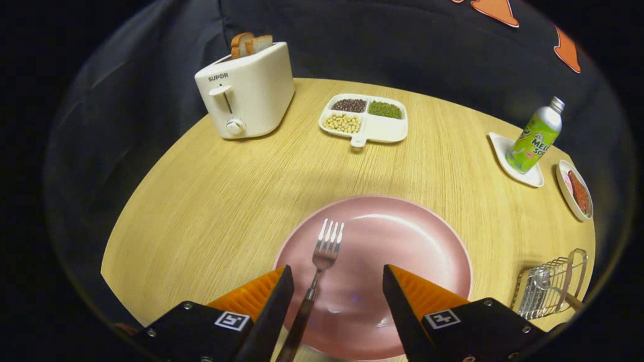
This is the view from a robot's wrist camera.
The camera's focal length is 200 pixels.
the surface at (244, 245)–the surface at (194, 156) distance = 25 cm
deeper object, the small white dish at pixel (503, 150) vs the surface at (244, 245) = the small white dish at pixel (503, 150)
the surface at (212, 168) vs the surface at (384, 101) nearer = the surface at (212, 168)
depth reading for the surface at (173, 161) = 35 cm
